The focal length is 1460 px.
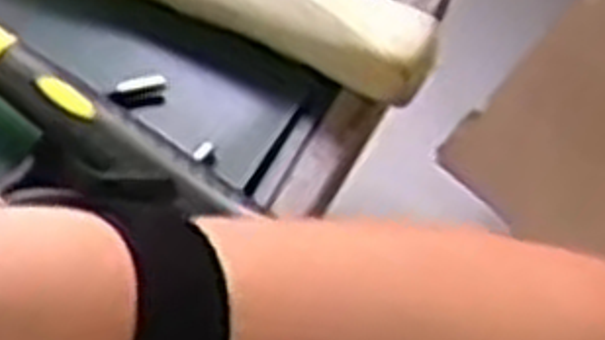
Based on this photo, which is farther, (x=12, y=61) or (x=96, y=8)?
(x=96, y=8)

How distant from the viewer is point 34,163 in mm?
553

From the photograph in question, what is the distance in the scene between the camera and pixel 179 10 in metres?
0.611

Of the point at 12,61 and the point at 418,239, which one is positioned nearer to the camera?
the point at 418,239

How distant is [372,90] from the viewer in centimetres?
58.9

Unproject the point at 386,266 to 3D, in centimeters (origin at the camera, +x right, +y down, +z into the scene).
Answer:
(1.9, 2.2, 32.6)

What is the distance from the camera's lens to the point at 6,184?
559mm

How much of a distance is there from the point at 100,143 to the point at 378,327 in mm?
240

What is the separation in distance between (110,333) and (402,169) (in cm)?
55.2

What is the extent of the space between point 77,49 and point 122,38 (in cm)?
2.5

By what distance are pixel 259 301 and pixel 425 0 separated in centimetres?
37.0

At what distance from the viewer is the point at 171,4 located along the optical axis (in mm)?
610

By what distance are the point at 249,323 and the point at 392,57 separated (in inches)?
10.56

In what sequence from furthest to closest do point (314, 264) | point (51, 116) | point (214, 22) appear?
point (214, 22) → point (51, 116) → point (314, 264)

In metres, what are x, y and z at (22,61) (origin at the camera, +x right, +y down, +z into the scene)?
(-0.105, -0.041, 0.554)

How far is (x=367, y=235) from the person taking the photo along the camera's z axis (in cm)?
32.7

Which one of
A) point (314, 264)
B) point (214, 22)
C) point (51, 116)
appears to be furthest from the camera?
point (214, 22)

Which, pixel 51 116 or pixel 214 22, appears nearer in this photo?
pixel 51 116

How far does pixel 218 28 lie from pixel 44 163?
0.337 feet

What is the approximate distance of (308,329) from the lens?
1.050ft

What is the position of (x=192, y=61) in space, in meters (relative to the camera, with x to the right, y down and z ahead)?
(-0.047, -0.046, 0.622)

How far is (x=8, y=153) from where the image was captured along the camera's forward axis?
570 mm

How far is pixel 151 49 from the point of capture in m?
0.625
